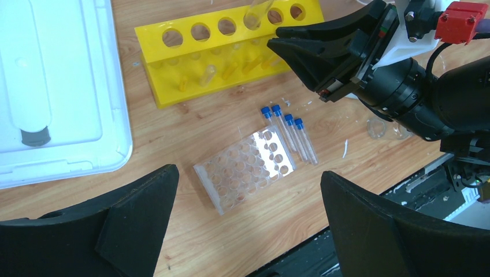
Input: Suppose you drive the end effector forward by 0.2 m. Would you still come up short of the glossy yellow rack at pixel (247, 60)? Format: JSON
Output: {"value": true}
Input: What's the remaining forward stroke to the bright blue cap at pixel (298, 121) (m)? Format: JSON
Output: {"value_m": 0.204}
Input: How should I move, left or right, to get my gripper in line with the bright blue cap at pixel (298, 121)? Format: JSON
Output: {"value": "right"}
